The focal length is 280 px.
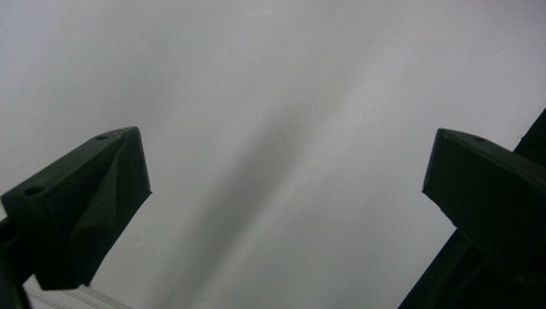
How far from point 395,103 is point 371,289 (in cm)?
12.0

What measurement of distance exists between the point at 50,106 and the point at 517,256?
0.643ft

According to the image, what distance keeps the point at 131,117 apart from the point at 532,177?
162 mm

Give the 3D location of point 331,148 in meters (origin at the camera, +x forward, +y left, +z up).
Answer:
(0.166, -0.036, 0.003)

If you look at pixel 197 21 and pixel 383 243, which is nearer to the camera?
pixel 197 21

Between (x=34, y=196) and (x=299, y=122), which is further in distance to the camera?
(x=299, y=122)

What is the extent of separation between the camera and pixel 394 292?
0.184 metres

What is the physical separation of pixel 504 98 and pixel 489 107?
1.1 centimetres

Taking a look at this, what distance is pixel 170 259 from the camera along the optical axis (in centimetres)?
16.3

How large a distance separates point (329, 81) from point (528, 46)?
5.10 inches

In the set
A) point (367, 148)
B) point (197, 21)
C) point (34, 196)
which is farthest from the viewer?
point (367, 148)

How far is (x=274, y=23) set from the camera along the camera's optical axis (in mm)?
152

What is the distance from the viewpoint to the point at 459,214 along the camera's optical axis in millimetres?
79

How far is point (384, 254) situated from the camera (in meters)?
0.179

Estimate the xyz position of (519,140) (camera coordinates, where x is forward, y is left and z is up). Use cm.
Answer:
(17.9, -16.1, 0.8)

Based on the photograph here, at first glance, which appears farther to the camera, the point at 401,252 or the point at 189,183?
the point at 401,252

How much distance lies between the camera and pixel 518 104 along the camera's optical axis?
176 millimetres

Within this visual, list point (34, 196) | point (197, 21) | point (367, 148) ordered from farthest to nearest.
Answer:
1. point (367, 148)
2. point (197, 21)
3. point (34, 196)

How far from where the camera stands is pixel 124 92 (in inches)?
5.81

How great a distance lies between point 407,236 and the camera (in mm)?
179

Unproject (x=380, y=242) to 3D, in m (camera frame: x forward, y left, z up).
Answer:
(0.178, -0.070, -0.057)

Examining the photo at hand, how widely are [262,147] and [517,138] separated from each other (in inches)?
6.52

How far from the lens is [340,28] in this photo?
157 millimetres
